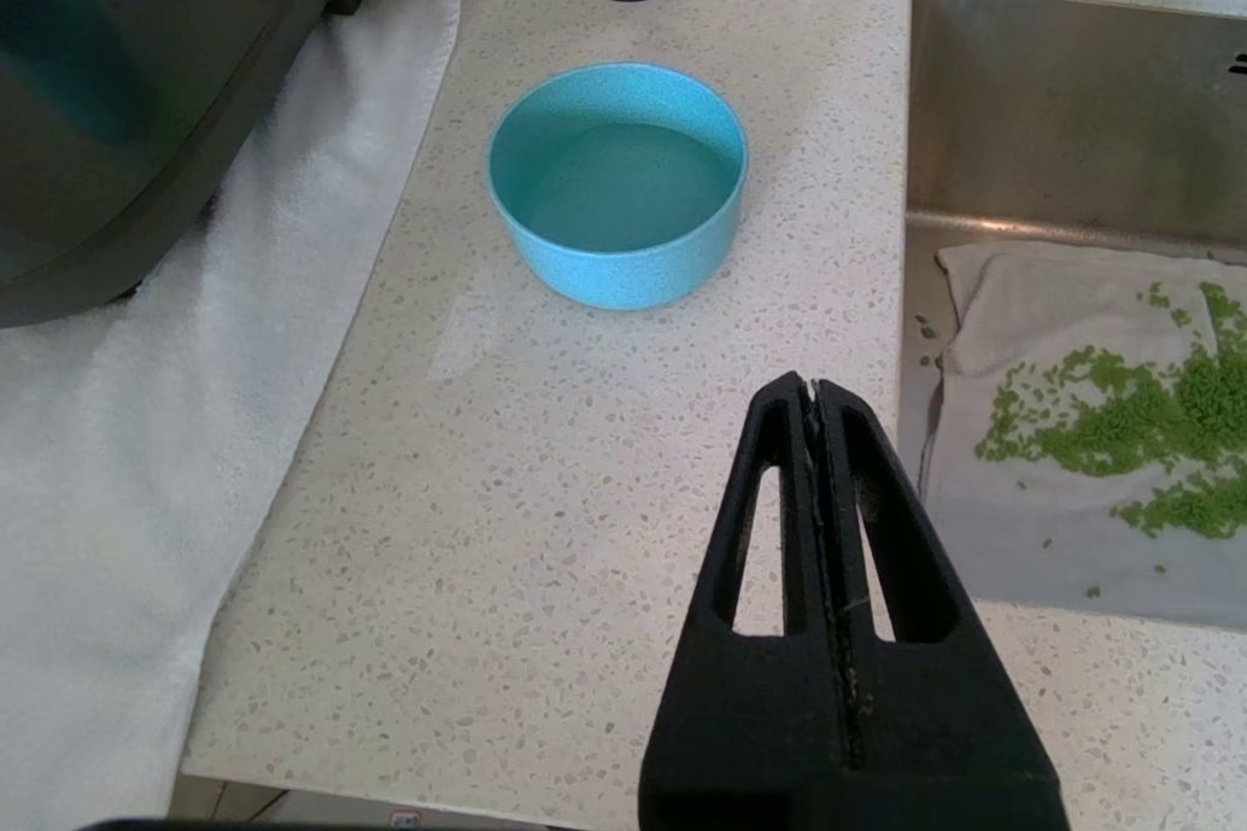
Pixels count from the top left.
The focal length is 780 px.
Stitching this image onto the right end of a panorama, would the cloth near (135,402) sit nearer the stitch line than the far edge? Yes.
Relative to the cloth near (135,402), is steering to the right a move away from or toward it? Away from.
